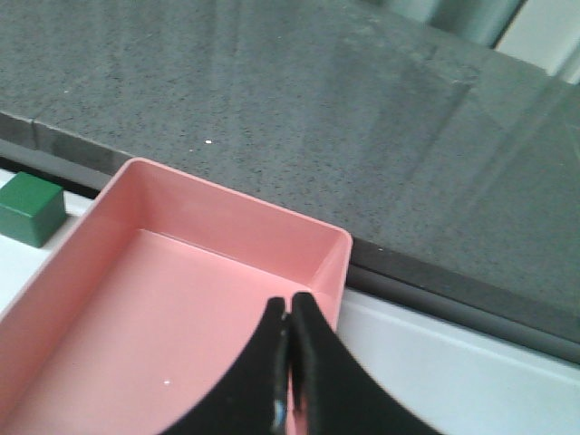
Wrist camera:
The 3D distance between the spot at pixel (62, 148) and the spot at pixel (98, 372) comes to 23.2 cm.
In terms of distance to the camera, between the spot at pixel (98, 372) and the spot at pixel (460, 369) the larger belongs to the spot at pixel (460, 369).
Between the spot at pixel (123, 274) and the spot at pixel (241, 99), the nearer to the camera turns out to be the spot at pixel (123, 274).
